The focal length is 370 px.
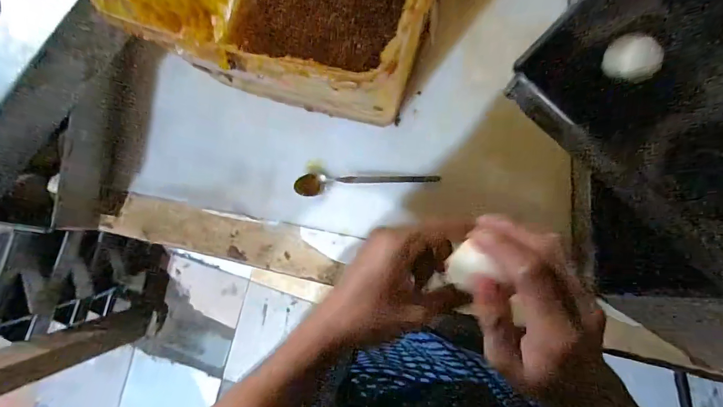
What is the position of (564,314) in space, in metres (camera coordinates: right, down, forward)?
(0.121, 0.067, 0.219)

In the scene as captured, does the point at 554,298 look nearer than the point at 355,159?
Yes

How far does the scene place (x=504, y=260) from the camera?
23.5cm

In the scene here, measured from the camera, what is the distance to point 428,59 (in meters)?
0.460

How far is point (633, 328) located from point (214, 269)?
146.4 centimetres

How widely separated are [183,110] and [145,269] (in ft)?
4.353

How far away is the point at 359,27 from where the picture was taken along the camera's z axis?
461mm

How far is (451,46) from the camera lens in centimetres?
46.2

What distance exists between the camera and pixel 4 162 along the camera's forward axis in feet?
1.450

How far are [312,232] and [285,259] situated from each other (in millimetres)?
51

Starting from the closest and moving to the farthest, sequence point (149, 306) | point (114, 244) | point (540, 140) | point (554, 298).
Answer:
point (554, 298) < point (540, 140) < point (114, 244) < point (149, 306)

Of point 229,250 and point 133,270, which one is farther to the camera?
point 133,270

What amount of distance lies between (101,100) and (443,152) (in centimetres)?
44.6

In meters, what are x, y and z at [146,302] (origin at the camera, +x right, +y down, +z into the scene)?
(-0.933, 0.430, 1.590)

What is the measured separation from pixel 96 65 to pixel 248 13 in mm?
196

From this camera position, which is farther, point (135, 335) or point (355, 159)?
point (135, 335)

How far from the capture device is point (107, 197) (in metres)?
0.527

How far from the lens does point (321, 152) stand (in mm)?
482

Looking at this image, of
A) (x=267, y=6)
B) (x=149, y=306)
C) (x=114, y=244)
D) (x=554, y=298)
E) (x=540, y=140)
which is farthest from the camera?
(x=149, y=306)

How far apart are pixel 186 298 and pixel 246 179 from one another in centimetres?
126.3

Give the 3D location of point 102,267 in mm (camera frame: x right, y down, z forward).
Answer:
(-1000, 247, 1416)

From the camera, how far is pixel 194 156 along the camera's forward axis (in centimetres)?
51.5

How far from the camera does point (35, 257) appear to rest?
1.186 meters
